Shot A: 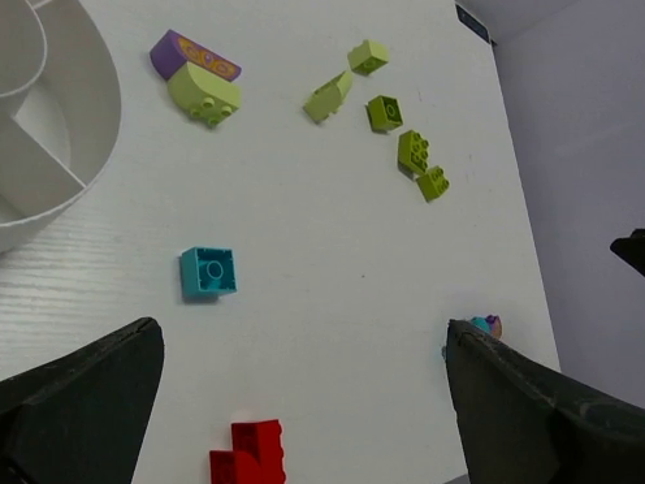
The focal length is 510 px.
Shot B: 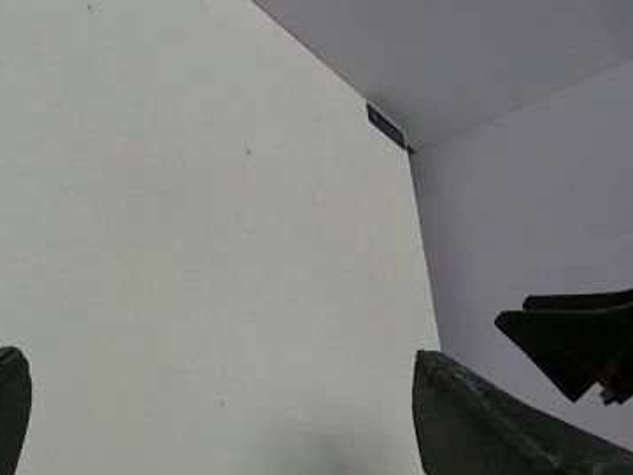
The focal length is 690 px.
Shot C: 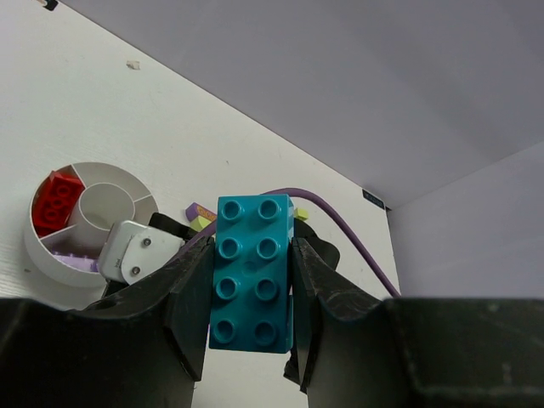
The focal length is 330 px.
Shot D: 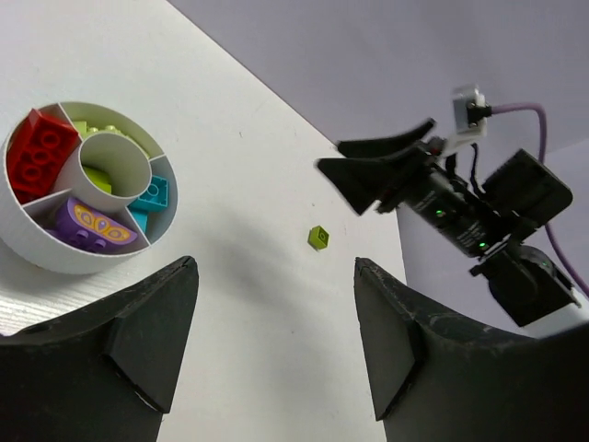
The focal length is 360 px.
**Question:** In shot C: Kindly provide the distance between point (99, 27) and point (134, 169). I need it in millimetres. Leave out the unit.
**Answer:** 313

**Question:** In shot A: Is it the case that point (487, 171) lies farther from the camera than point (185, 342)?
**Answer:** Yes.

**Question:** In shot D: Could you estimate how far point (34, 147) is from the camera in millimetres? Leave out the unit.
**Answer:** 286

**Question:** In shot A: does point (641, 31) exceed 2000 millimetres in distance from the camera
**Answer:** No.

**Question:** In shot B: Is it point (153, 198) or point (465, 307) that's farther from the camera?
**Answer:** point (465, 307)

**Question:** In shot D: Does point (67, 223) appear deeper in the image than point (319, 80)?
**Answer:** No.

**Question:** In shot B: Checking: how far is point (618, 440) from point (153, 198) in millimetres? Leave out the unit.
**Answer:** 634

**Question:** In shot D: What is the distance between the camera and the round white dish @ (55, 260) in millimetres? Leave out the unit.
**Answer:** 305

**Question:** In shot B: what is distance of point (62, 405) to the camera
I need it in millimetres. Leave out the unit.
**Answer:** 423

